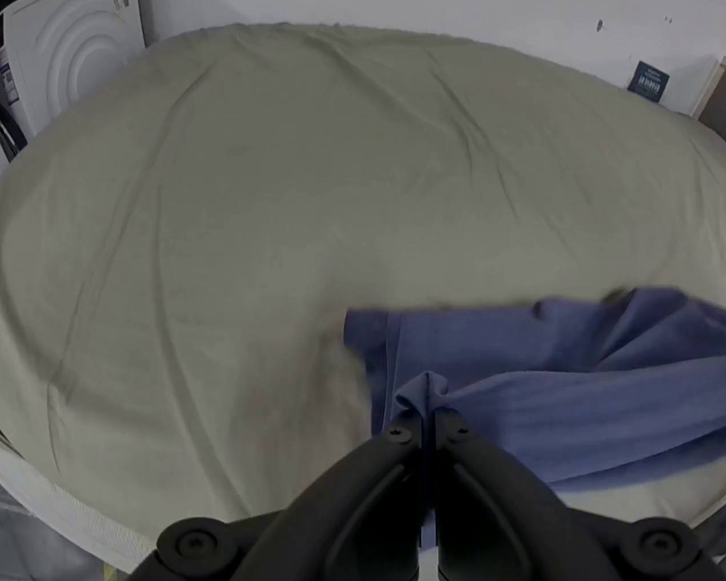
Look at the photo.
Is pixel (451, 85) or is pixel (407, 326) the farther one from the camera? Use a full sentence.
Seen from the camera, of pixel (451, 85) and pixel (407, 326) the further one is pixel (451, 85).
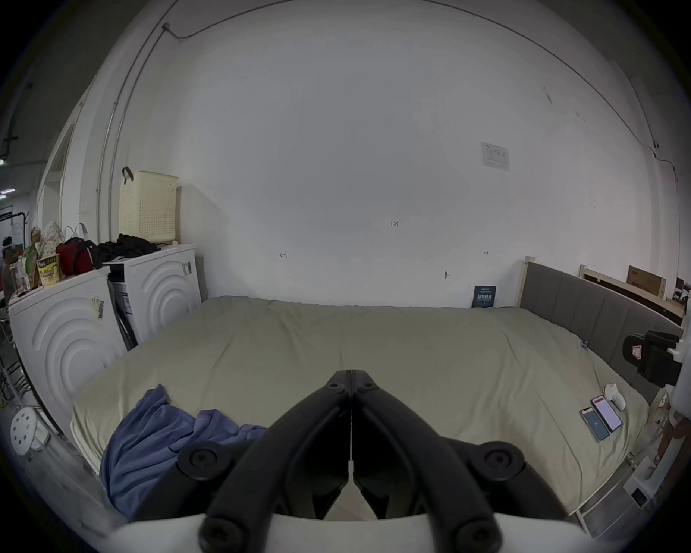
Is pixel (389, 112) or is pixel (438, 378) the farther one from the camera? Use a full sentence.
Seen from the camera, of pixel (389, 112) and pixel (438, 378) the further one is pixel (389, 112).
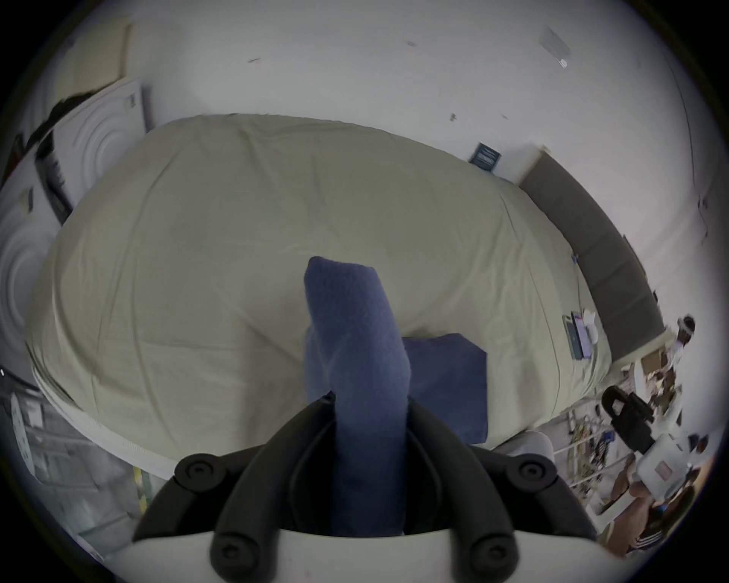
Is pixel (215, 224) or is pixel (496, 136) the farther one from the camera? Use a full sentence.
Seen from the camera, of pixel (215, 224) and pixel (496, 136) the further one is pixel (496, 136).
